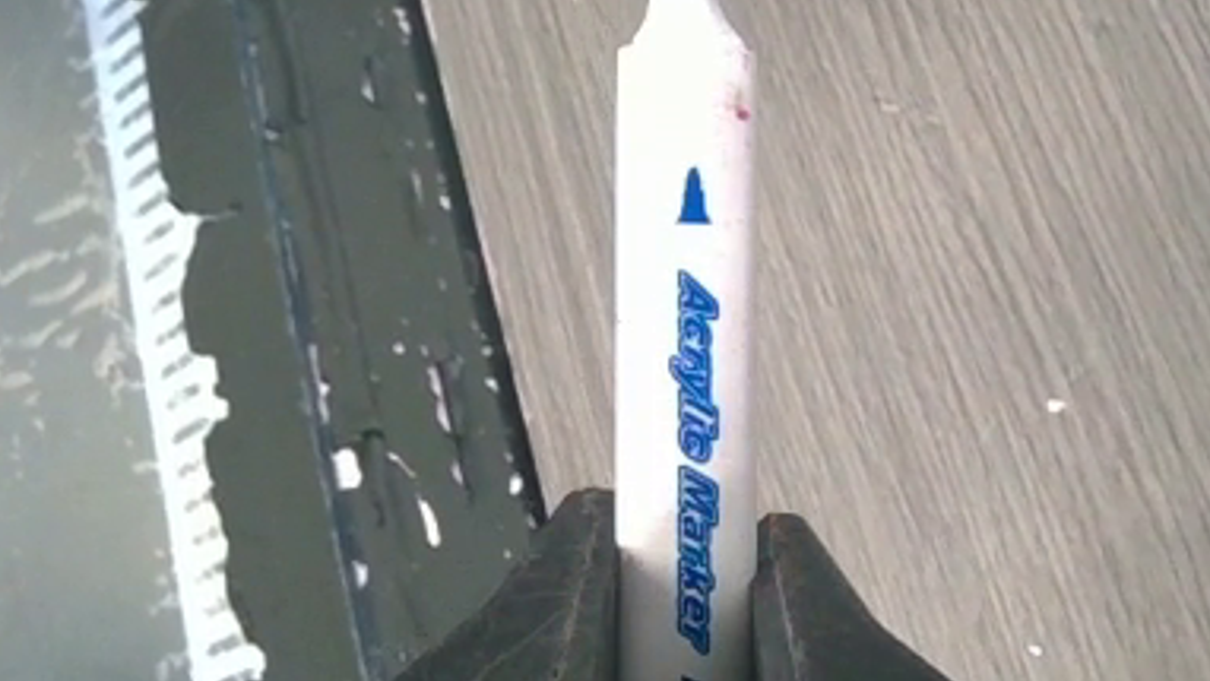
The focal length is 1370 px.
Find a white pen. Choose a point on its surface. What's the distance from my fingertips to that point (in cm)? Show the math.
Where the fingertips would meet: at (687, 541), depth ≈ 14.9 cm
White pen: at (679, 445), depth ≈ 11.6 cm
Ahead = object depth − fingertip depth = 11.6 − 14.9 = -3.3 cm
Right of the fingertips ≈ 0.0 cm
Down from the fingertips ≈ -1.2 cm
Total distance = √(ahead² + right² + down²) = √((-3.3)² + 0.0² + (-1.2)²) = 3.5 cm
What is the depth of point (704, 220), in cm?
11.5
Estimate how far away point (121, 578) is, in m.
0.41
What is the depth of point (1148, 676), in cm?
26.4
